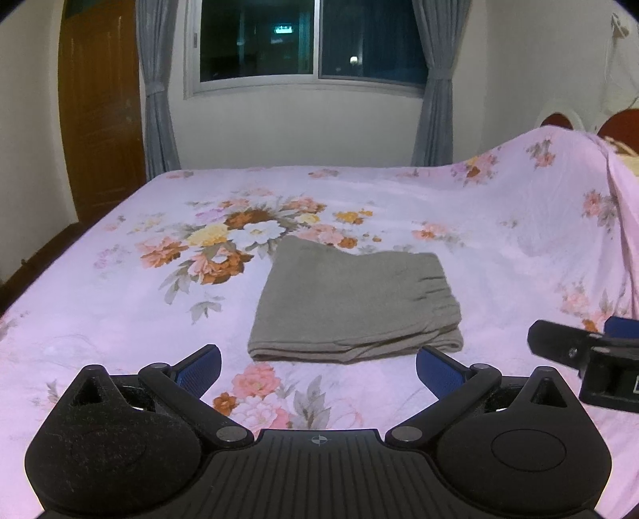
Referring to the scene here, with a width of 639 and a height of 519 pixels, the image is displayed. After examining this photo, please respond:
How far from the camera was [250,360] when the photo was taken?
1.242 feet

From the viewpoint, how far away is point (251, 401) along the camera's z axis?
0.323 meters

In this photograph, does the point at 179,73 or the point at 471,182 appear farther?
the point at 179,73

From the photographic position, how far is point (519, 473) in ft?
0.131

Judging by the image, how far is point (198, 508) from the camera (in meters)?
0.037

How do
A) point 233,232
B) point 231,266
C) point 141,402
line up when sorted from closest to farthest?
point 141,402, point 231,266, point 233,232

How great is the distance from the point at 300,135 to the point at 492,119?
4.483 feet

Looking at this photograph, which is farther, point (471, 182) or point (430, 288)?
point (471, 182)

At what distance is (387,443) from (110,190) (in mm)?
2555

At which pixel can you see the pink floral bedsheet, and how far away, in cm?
[100, 304], 45.3 cm

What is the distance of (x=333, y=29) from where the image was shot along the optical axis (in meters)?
1.488

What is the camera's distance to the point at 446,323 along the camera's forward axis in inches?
15.35

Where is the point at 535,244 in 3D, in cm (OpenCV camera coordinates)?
(54.4, -8.1, 60.8)

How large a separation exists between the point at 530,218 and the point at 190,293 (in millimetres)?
825

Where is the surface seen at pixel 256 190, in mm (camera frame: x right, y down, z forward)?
(-212, -291, 967)

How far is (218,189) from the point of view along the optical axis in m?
0.995

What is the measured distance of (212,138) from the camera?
1.791m

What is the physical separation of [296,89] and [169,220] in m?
1.441
